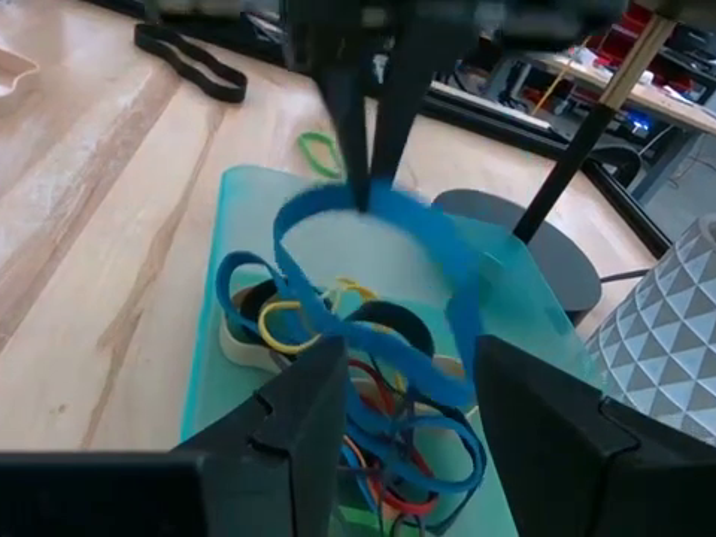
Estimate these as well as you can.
How far is the bin at 218,360 from where the picture was taken?
[a] 81.3 centimetres
[b] 36.1 centimetres
[c] 54.2 centimetres
[d] 24.1 centimetres
-> d
What is the distance between the bin at 218,360 and point 706,390, measured point to point?
[a] 52.7 centimetres
[b] 24.4 centimetres
-> b
distance from point 61,336 to point 227,355?
[a] 51.6 centimetres
[b] 7.5 centimetres
[c] 14.2 centimetres
[d] 27.1 centimetres
-> b
need distance point 521,23 to point 606,352
[a] 38.2 centimetres
[b] 19.8 centimetres
[c] 73.6 centimetres
-> b
Hey, which is nearer the camera, point 706,390 or point 521,23?
[a] point 521,23
[b] point 706,390
-> a
distance point 76,264 and point 339,488
[a] 9.9 centimetres
[b] 32.6 centimetres
[c] 5.4 centimetres
[d] 17.9 centimetres
-> d
Find the depth of point 76,264.
[a] 15.3 centimetres
[b] 25.7 centimetres
[c] 43.4 centimetres
[d] 73.3 centimetres
-> b
Need to know how much deeper point 606,352 is than point 227,355.
[a] 33.5 centimetres
[b] 9.4 centimetres
[c] 4.9 centimetres
[d] 17.7 centimetres
-> c
